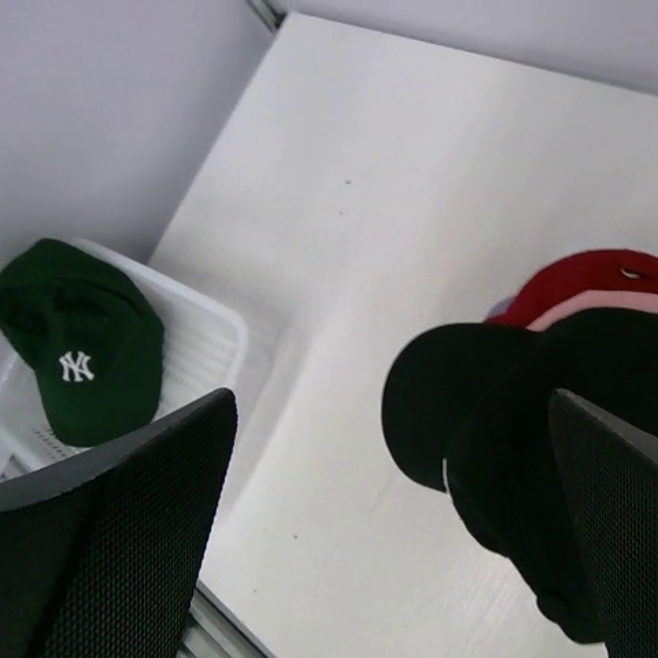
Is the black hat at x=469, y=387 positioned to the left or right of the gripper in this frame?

Right, that's it.

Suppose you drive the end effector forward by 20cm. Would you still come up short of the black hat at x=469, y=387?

no

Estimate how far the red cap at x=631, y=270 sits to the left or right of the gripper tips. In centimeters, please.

14cm right, more or less.

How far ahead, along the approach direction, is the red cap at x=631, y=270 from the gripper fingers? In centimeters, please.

Approx. 13cm.

